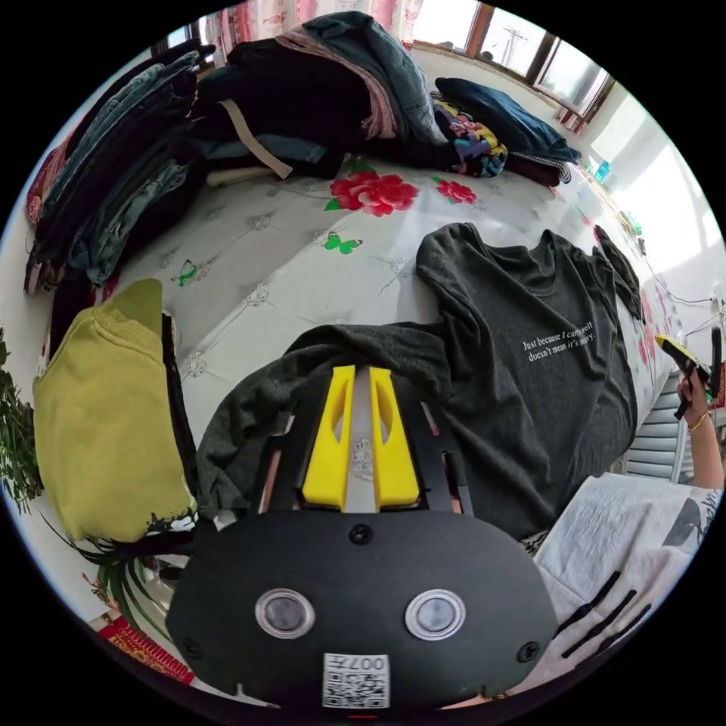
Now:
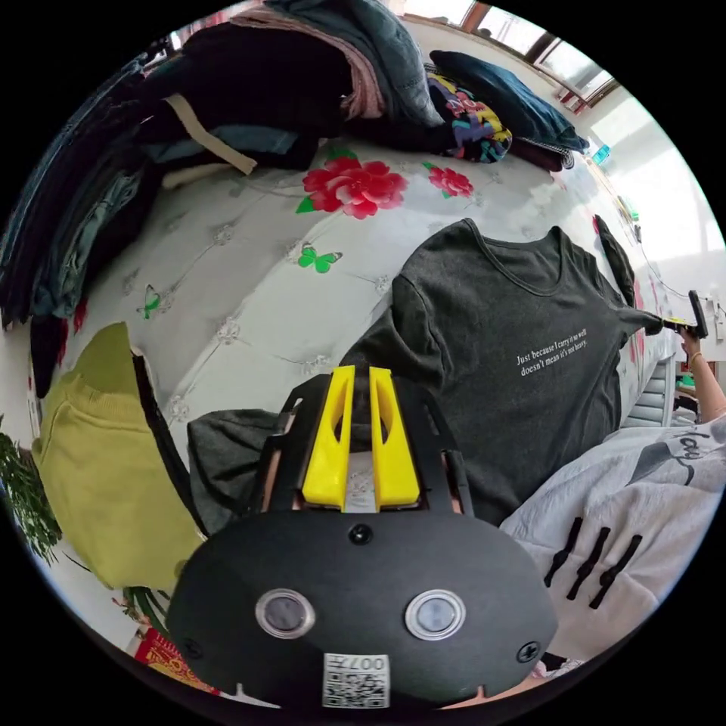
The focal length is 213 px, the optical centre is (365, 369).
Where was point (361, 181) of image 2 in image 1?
[379, 189]
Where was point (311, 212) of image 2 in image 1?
[336, 209]
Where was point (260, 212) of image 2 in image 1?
[294, 208]
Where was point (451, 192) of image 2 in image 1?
[456, 199]
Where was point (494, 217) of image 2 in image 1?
[496, 223]
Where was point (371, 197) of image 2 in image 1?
[388, 201]
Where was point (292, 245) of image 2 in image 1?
[320, 233]
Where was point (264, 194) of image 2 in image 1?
[297, 195]
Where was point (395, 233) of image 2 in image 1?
[408, 228]
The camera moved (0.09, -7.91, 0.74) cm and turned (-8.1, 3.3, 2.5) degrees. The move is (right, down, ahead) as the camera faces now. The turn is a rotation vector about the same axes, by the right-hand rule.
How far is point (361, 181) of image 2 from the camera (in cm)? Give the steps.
Same point in image 1: (379, 189)
Lens distortion: too large to triangulate
Depth ≈ 24.4 cm
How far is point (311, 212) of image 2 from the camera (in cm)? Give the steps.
Same point in image 1: (336, 209)
Lens distortion: too large to triangulate
Depth ≈ 23.6 cm
